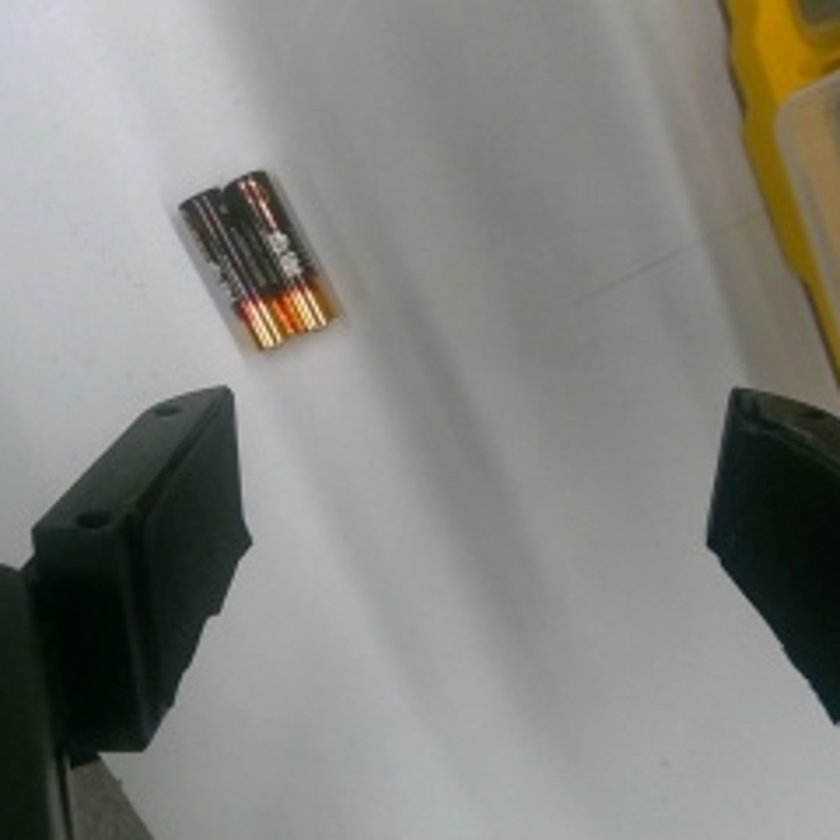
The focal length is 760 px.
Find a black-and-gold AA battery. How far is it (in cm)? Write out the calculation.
Location: (253, 201)
Opposite edges: (241, 177), (322, 328)
Apparent size = √((322 − 241)² + (328 − 177)²) = 171 px
Real size ≈ 4.9 cm
Distance = focal length × real size / apparent size = 760 × 4.9 / 171 = 21.8 cm
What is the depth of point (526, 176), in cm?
24.6
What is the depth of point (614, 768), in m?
0.286
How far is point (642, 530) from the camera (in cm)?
27.3
